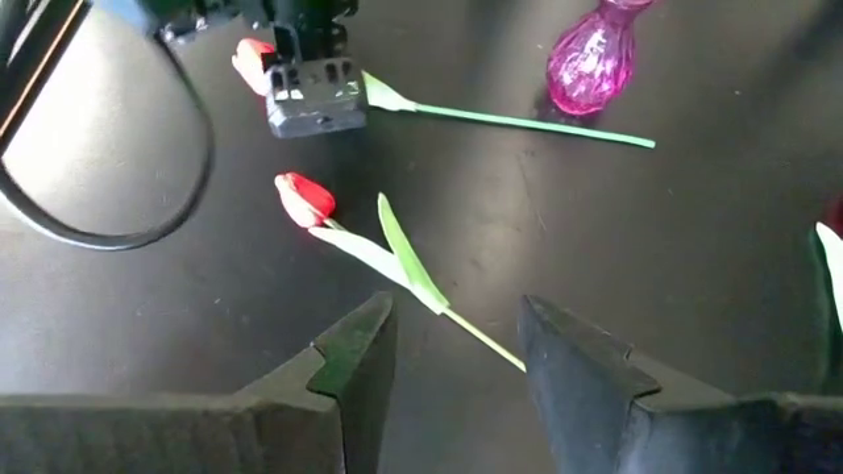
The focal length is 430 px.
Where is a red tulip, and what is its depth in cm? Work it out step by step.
Pixel: (308, 202)
Opposite edges: (280, 175), (325, 220)
Size in the image = √((325 - 280)² + (220 - 175)²) = 64 px
True size ≈ 4.6 cm
Depth = focal length × true size / size in the image = 430 × 4.6 / 64 = 30.9 cm
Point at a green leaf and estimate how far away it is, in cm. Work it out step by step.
Pixel: (423, 287)
Opposite edges: (378, 210), (440, 314)
Size in the image = √((440 - 378)² + (314 - 210)²) = 121 px
True size ≈ 8.9 cm
Depth = focal length × true size / size in the image = 430 × 8.9 / 121 = 31.6 cm
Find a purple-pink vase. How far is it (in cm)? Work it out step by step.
Pixel: (593, 57)
Opposite edges: (558, 41), (632, 63)
Size in the image = √((632 - 558)² + (63 - 41)²) = 77 px
True size ≈ 5.4 cm
Depth = focal length × true size / size in the image = 430 × 5.4 / 77 = 30.2 cm
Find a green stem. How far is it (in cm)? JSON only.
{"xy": [440, 111], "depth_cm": 34.4}
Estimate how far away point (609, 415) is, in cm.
6.5
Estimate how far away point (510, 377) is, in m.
0.290
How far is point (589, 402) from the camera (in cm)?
7.1
